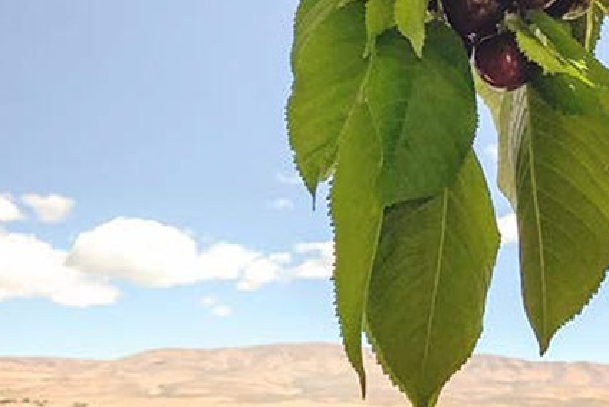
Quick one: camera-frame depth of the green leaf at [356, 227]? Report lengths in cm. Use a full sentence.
The green leaf at [356, 227] appears at a camera distance of 54.8 centimetres.

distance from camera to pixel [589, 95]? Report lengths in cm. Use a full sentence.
The distance between the camera and pixel [589, 95] comes out to 57.6 centimetres.

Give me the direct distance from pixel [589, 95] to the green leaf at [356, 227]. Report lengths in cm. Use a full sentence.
As the crow flies, pixel [589, 95] to the green leaf at [356, 227] is 10.0 centimetres.

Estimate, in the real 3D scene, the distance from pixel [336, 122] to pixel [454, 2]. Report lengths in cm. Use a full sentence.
The Euclidean distance from pixel [336, 122] to pixel [454, 2] measures 6.5 centimetres.

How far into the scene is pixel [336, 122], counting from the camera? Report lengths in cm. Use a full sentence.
Pixel [336, 122] has a depth from the camera of 57.9 centimetres.

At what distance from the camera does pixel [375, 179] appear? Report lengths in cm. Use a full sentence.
Looking through the camera, pixel [375, 179] is about 55.3 centimetres away.

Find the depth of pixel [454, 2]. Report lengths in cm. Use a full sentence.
The distance between the lens and pixel [454, 2] is 59.5 centimetres.

